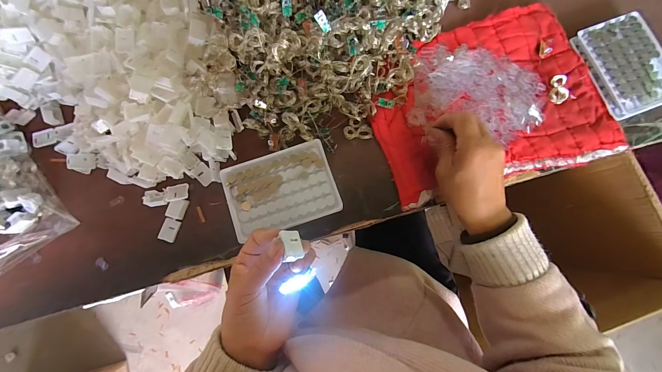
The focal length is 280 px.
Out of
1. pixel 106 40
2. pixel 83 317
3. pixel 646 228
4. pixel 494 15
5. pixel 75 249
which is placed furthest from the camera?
pixel 83 317

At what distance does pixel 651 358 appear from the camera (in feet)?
3.253

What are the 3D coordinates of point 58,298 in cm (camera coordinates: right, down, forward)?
(-33.1, 13.7, 34.2)

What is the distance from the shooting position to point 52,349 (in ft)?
3.330

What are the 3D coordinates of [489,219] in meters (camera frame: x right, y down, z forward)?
(0.169, 0.035, 0.299)

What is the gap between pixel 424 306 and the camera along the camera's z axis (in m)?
0.394

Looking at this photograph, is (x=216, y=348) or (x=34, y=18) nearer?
(x=216, y=348)

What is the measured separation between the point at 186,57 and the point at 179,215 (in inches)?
7.57

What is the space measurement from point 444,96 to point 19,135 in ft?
1.829

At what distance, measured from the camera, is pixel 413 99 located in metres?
0.380

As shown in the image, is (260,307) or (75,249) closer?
(260,307)

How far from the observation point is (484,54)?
1.266 ft

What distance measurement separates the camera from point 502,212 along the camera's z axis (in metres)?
0.303

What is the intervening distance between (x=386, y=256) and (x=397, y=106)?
0.232 metres

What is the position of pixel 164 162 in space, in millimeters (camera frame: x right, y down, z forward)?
(-201, -29, 340)

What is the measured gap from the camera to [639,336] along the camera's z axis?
1001 mm

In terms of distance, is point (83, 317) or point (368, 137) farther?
point (83, 317)

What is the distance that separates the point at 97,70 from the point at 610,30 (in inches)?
26.00

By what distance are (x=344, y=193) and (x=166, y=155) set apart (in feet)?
0.730

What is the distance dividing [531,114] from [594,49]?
12.9 centimetres

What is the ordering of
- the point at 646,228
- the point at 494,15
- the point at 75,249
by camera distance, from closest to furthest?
the point at 75,249, the point at 494,15, the point at 646,228

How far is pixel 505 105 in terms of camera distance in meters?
0.372

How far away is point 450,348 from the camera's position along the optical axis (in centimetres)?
36.3
